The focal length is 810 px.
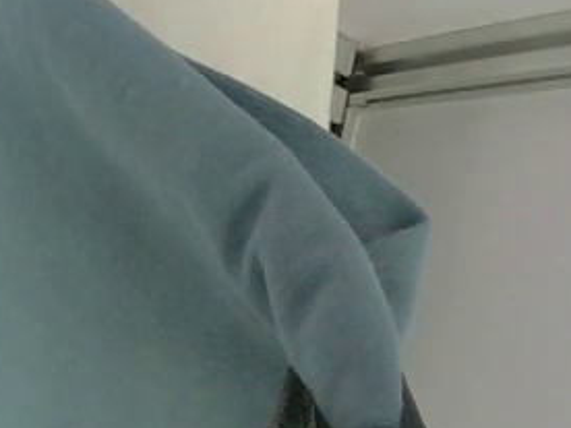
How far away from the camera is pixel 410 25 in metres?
0.463

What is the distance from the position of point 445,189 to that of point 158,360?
318mm

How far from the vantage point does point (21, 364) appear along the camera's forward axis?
0.186 m

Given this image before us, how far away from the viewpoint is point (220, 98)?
0.147 metres

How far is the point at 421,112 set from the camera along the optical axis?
0.490 m

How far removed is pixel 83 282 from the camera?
0.573 ft

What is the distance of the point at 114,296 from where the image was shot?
0.172 meters

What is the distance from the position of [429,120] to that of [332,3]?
10.2 cm

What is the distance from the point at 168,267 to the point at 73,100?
37mm

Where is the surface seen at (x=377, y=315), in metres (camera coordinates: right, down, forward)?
(0.014, 0.016, 0.124)

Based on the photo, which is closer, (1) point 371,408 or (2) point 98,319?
(1) point 371,408

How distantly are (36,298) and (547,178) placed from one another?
30.1cm

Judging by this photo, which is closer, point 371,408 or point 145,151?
point 371,408

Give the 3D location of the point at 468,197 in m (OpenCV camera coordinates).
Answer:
(0.102, -0.009, 0.446)

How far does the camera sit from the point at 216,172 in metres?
0.144

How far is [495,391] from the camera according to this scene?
0.401 meters

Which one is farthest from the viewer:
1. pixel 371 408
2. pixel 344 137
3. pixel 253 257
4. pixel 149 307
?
pixel 344 137

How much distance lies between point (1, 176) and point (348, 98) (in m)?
0.352

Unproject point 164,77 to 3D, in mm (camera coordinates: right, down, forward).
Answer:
(-21, -24, 151)

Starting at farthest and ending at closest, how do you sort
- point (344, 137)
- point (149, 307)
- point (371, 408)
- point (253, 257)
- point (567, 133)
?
1. point (344, 137)
2. point (567, 133)
3. point (149, 307)
4. point (253, 257)
5. point (371, 408)

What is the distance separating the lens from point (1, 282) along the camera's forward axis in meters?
0.185
